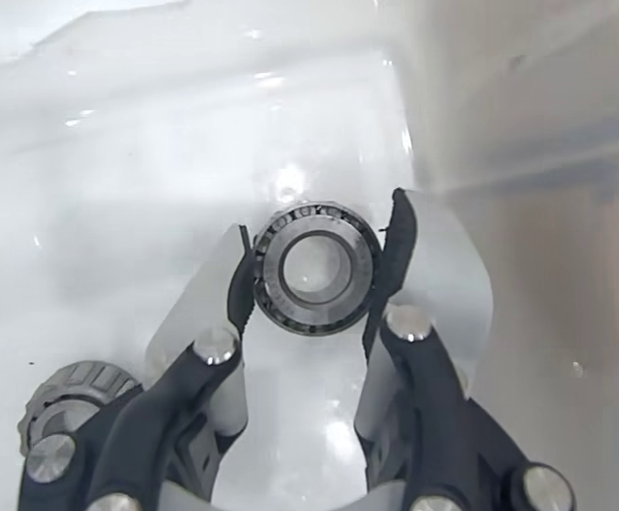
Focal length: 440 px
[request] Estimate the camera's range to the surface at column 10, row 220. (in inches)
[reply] 5.3 in.
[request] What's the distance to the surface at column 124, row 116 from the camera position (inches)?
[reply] 5.3 in.
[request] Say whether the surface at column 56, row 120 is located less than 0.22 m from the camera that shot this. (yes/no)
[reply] Yes.
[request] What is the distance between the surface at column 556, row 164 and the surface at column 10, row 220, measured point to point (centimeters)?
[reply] 15.3 cm.
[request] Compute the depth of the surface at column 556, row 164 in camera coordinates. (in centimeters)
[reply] 8.9 cm.
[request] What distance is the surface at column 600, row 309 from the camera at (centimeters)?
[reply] 8.7 cm.
